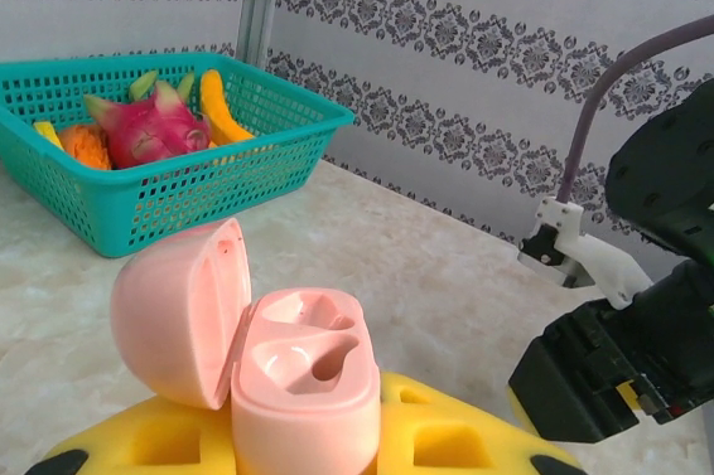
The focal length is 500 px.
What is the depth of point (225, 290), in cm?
8.5
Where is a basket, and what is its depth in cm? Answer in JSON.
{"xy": [124, 209], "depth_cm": 39.5}
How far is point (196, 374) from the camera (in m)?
0.061
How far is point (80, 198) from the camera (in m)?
0.397
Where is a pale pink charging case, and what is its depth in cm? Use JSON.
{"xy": [292, 353], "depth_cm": 7.6}
